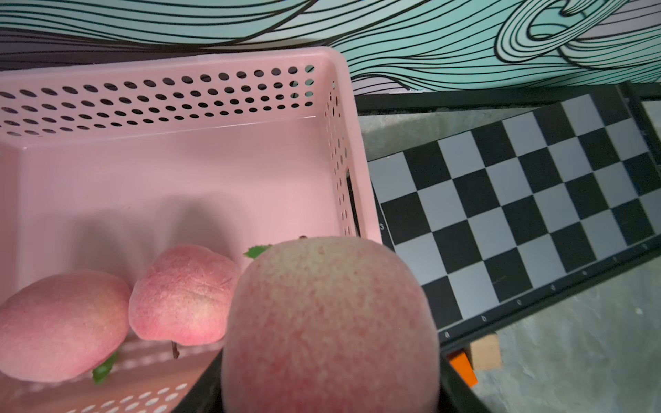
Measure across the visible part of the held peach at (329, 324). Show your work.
Real size ≈ 6.1 cm
Edge pixels: (227, 324), (434, 324)
Size in the image = 434 - 227 = 207 px
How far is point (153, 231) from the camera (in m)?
0.234
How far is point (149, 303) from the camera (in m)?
0.162
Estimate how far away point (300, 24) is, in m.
0.208
